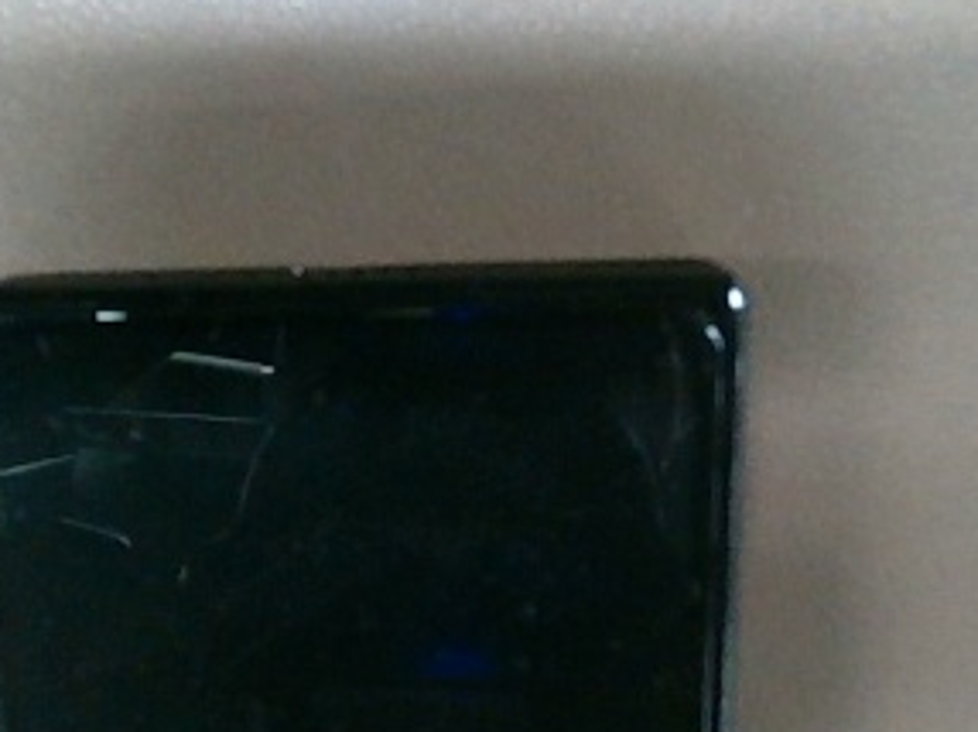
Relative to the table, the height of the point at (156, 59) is 0.000 metres.
